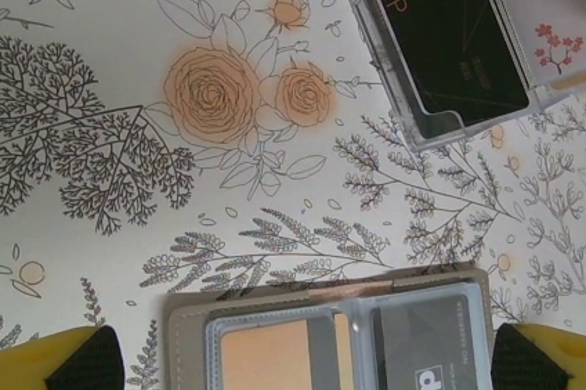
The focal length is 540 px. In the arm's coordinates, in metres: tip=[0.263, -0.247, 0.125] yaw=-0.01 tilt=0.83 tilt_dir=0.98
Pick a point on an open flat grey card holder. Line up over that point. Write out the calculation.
Open flat grey card holder: pixel (185, 374)
Where the gripper would land: (142, 313)
Error right in the picture ≈ 0.015 m
Error up in the picture ≈ -0.021 m
Picture right, in the arm's axes = (cos(yaw), sin(yaw)) = (cos(-0.01), sin(-0.01)) = (1.000, -0.010)
Picture up, in the arm's axes = (-sin(yaw), cos(yaw)) = (0.010, 1.000)
Move = error right × picture right + error up × picture up = 0.015 × (1.000, -0.010) + (-0.021) × (0.010, 1.000) = (0.015, -0.021) m
New position = tip + move = (0.263, -0.247) + (0.015, -0.021) = (0.278, -0.268) m
Length of the move = √(0.015² + (-0.021)²) = 0.026 m
Lined up already (within 0.02 m)? 0.026 ≥ 0.02, so no
